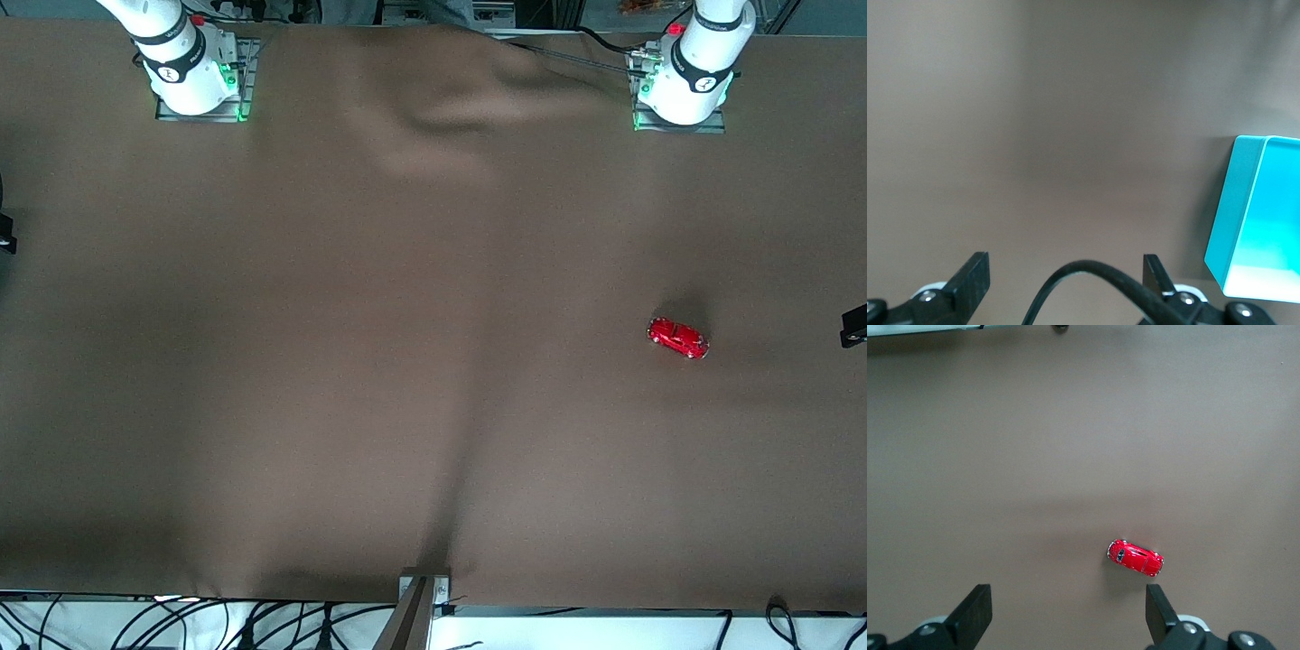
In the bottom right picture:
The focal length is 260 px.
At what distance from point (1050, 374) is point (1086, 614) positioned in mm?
489

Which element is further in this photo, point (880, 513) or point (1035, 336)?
point (880, 513)

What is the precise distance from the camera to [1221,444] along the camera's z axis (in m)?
0.50

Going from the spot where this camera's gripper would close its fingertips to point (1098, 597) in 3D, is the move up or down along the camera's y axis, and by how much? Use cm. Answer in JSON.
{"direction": "down", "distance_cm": 15.9}

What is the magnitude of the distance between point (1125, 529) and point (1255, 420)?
324 millimetres

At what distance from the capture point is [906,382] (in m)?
0.51

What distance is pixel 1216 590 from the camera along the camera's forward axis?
53.3cm

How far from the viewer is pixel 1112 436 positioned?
50.6cm

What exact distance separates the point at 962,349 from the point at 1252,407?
0.57 meters

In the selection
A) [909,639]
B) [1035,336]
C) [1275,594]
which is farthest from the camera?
[1275,594]

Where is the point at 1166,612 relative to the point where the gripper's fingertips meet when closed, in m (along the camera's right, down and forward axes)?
(0.046, -0.007, -0.048)

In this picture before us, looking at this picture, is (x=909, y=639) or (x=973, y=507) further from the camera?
(x=973, y=507)

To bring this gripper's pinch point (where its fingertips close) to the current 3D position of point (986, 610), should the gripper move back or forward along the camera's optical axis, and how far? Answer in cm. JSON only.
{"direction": "back", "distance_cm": 2.0}

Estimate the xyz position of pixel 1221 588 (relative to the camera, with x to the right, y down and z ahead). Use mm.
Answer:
(277, 201, 532)

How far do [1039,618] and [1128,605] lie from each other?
189 mm

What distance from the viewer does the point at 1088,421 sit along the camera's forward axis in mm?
505

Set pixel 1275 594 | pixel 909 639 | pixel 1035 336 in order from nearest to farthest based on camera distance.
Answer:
pixel 909 639
pixel 1035 336
pixel 1275 594

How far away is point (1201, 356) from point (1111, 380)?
6.77 inches

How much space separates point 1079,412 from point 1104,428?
5.7cm

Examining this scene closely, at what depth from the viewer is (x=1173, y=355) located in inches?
19.21

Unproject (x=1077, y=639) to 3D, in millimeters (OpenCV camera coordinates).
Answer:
(-18, 316, 553)

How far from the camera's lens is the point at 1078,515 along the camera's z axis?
0.53m

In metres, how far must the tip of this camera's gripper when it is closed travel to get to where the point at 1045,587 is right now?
0.41

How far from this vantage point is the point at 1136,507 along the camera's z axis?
0.52 metres

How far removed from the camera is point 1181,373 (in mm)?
490

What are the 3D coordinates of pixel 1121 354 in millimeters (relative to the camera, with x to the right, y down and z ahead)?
(68, -256, 491)

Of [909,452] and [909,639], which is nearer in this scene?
[909,639]
